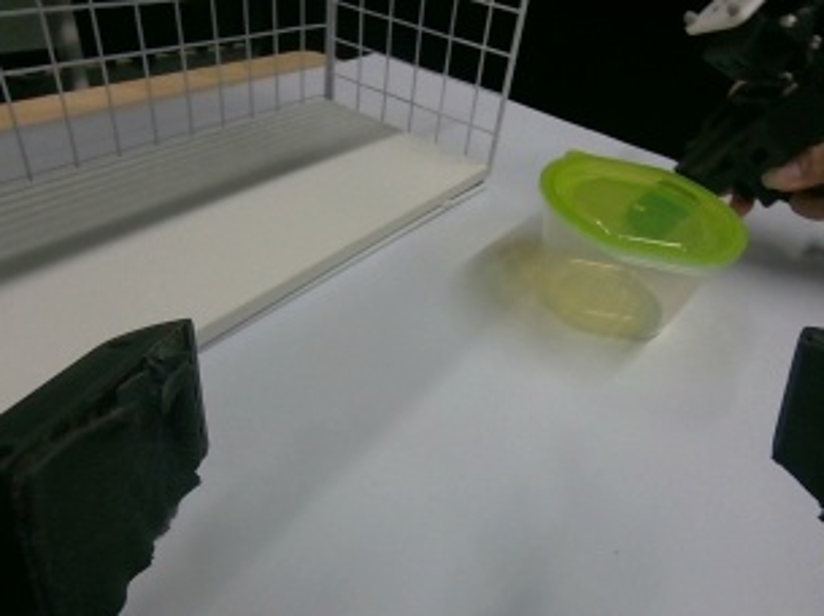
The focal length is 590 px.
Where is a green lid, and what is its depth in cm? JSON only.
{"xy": [644, 212], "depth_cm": 32.0}
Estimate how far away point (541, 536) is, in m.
0.208
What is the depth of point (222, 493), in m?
0.202
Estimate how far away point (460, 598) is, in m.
0.187
